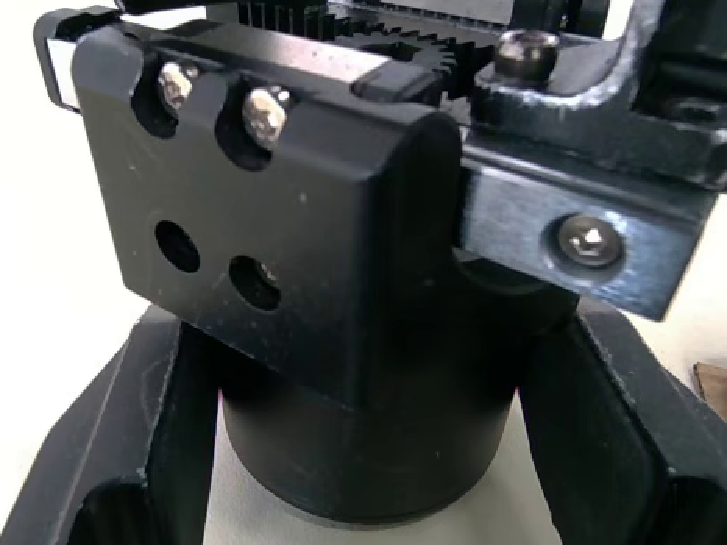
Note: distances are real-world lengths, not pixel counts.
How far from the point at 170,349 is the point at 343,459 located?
0.026 metres

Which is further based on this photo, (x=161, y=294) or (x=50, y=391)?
(x=50, y=391)

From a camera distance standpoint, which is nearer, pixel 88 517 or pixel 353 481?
pixel 88 517

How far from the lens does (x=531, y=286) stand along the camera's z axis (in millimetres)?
66

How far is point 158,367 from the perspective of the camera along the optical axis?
66 mm

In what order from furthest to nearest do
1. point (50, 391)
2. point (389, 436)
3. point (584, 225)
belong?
point (50, 391)
point (389, 436)
point (584, 225)

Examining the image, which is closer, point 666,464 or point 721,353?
point 666,464

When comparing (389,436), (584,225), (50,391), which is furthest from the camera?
(50,391)

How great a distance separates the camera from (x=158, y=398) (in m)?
0.063

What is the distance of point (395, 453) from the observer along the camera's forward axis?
3.05 inches

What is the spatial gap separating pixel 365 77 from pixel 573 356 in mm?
41

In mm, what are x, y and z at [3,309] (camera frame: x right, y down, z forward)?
(-73, 8, 119)

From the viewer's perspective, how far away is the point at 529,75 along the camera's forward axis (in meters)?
0.058

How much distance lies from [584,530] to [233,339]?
0.150 ft

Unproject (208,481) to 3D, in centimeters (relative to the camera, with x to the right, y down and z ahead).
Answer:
(-2.0, 2.6, 7.7)

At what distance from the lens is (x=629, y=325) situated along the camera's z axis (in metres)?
0.074

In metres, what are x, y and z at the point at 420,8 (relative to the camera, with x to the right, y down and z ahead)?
(0.007, -0.034, 0.078)

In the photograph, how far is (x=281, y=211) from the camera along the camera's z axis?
0.177 feet

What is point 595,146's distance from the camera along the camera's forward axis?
5.6 centimetres

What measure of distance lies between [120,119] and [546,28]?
50mm

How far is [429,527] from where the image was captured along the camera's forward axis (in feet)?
0.305

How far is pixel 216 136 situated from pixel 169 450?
3.1 cm
